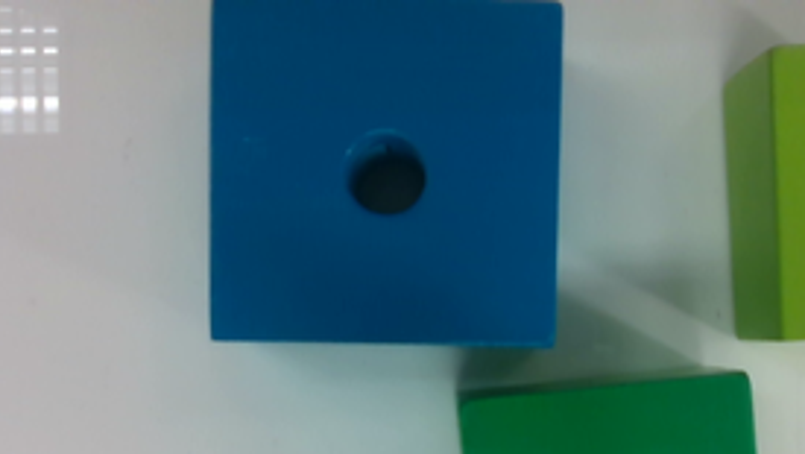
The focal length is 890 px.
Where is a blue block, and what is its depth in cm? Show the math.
Location: (355, 106)
Endpoints: (212, 172), (557, 172)
Apparent size = 557 - 212 = 345 px
Actual size: about 6.9 cm
Distance from the camera = focal length * actual size / apparent size = 890 * 6.9 / 345 = 17.8 cm
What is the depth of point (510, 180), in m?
0.18
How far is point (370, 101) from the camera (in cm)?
18.0
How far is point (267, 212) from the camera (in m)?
0.18
